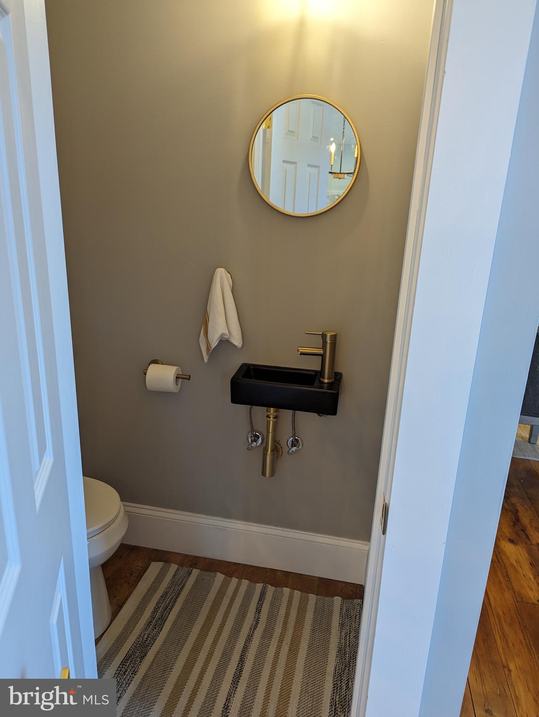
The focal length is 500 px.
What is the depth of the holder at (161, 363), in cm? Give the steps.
Opposite edges: (143, 370), (190, 375)
Physical span ≈ 18.2 cm
Apparent span = sqrt((190 - 143)^2 + (375 - 370)^2) = 47 px
Depth = focal length * physical span / apparent span = 500 * 18.2 / 47 = 193.6 cm
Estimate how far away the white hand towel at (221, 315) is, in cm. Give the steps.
Opposite edges: (222, 267), (236, 347)
Physical span ≈ 29.5 cm
Apparent span = sqrt((236 - 222)^2 + (347 - 267)^2) = 81 px
Depth = focal length * physical span / apparent span = 500 * 29.5 / 81 = 182.1 cm
